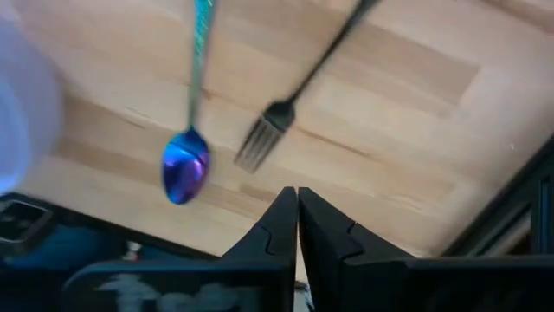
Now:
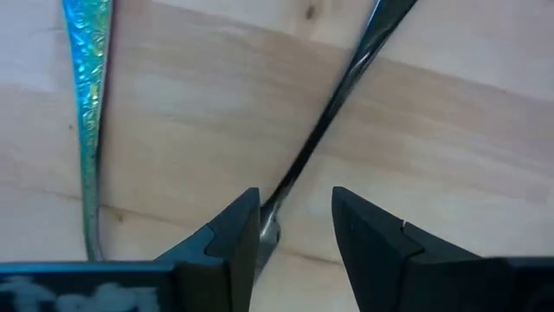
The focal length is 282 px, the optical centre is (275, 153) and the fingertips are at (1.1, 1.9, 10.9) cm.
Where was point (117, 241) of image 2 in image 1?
[206, 114]
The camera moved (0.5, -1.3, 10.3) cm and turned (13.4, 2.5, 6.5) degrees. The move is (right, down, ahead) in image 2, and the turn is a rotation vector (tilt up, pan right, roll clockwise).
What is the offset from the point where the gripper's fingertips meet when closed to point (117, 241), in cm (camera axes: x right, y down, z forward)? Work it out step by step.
Match in image 1: (206, 114)
Lens distortion: small
With the camera's turn undone = (206, 114) rotated by (-13.4, -2.5, -6.5) degrees = (193, 189)
Parallax in x = 193 - 117 = 76 px
Pixels from centre = 193 - 275 = -82 px
Depth = (focal length * move right - pixels from centre * move ahead) / parallax = (282 * 0.5 - (-82) * 10.3) / 76 = (141 - (-844.6)) / 76 = 985.6 / 76 = 13.0 cm
Right of the camera = (x - centre x) * depth / focal length = (117 - 275) * 13.0 / 282 = -7.3 cm
Down from the camera = (y - centre y) * depth / focal length = (241 - 153) * 13.0 / 282 = 4.1 cm
From the fingertips = (right, down, depth) - fingertips = (-7.3, 4.1, 13.0) - (1.1, 1.9, 10.9) = (-8.4, 2.2, 2.1) cm
Would closing now pinch that exact spot? no
